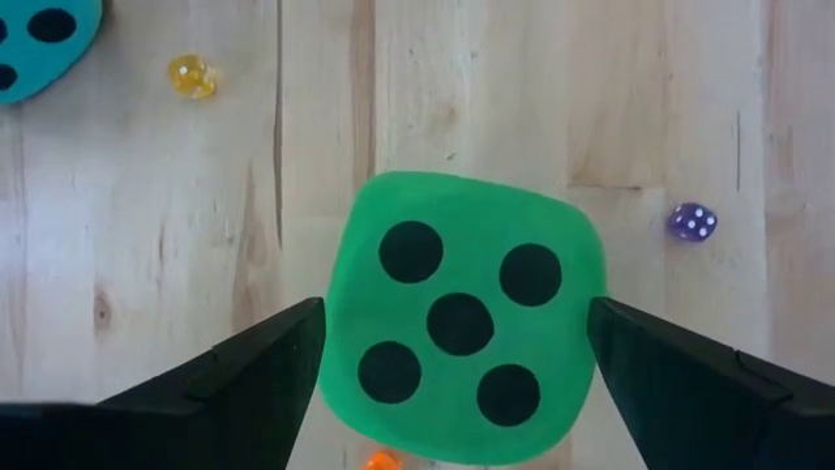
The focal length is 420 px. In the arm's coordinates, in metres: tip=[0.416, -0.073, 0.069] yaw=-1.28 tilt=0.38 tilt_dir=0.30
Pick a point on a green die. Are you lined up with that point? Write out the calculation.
Green die: at (467, 280)
Going straight down, the gripper lands at: (460, 311)
Error right in the picture ≈ 0.002 m
Error up in the picture ≈ 0.009 m
Picture right, in the arm's axes = (cos(yaw), sin(yaw)) = (cos(-1.28), sin(-1.28)) = (0.287, -0.958)
Picture up, in the arm's axes = (-sin(yaw), cos(yaw)) = (0.958, 0.287)
Move = error right × picture right + error up × picture up = 0.002 × (0.287, -0.958) + 0.009 × (0.958, 0.287) = (0.009, 0.001) m
Target = tip + move = (0.416, -0.073) + (0.009, 0.001) = (0.425, -0.072) m
Distance to move = √(0.009² + 0.001²) = 0.009 m
Lined up (within 0.02 m)? 0.009 < 0.02, so yes
